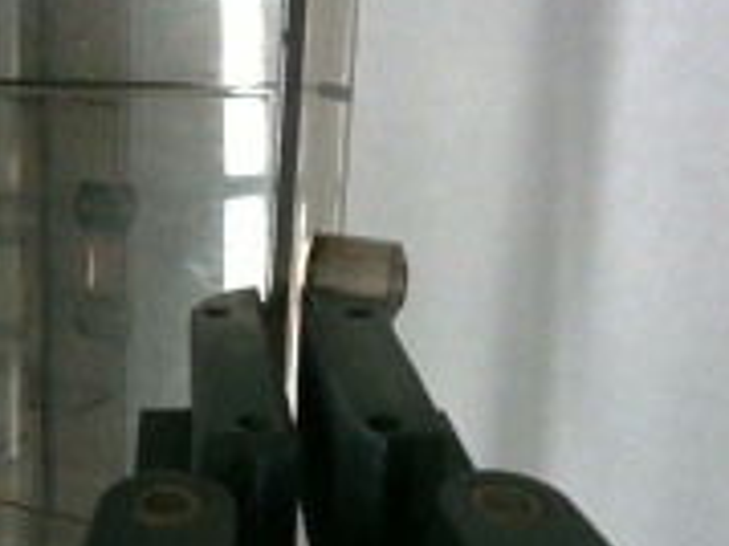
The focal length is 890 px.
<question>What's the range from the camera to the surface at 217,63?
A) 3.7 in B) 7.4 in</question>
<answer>B)</answer>
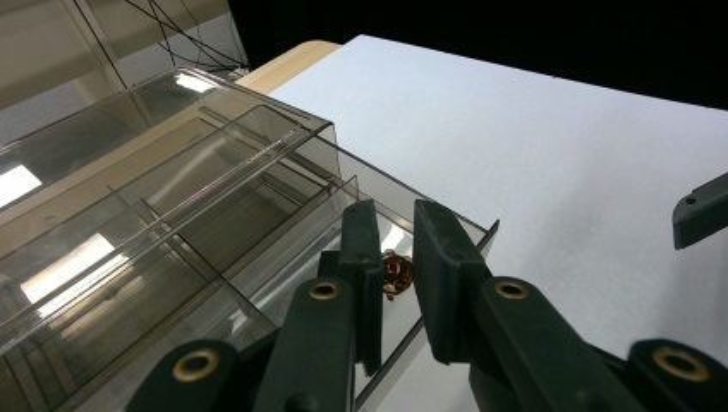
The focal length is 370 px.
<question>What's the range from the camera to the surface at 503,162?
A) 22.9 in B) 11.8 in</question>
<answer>B)</answer>
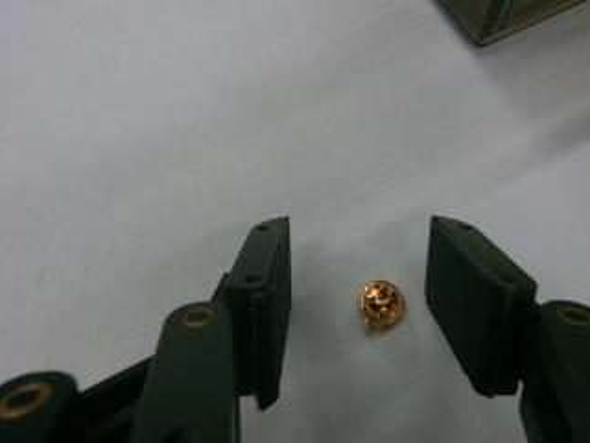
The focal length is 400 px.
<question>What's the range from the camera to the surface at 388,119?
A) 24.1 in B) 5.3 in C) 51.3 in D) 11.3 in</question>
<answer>B)</answer>
